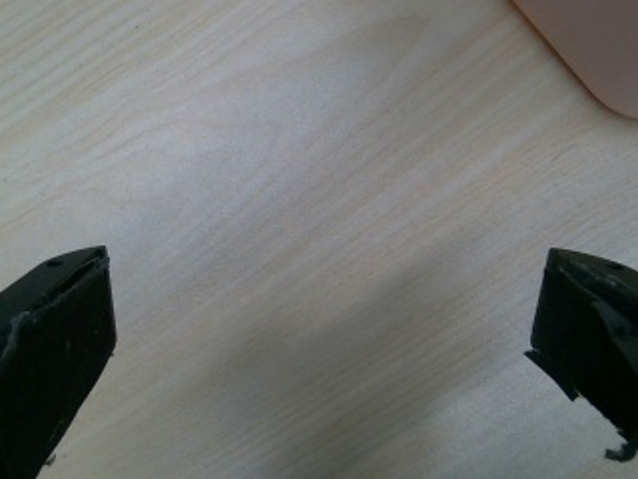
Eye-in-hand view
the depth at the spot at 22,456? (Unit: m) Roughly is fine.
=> The range from the camera to the spot at 22,456 is 0.06 m.
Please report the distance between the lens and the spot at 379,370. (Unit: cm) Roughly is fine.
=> The spot at 379,370 appears at a camera distance of 13 cm.
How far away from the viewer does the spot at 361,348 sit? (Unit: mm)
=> The depth of the spot at 361,348 is 129 mm.
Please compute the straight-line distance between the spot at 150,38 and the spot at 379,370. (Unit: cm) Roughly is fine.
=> Between the spot at 150,38 and the spot at 379,370, the distance is 13 cm.
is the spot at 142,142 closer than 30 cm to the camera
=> yes
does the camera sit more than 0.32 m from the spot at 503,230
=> no
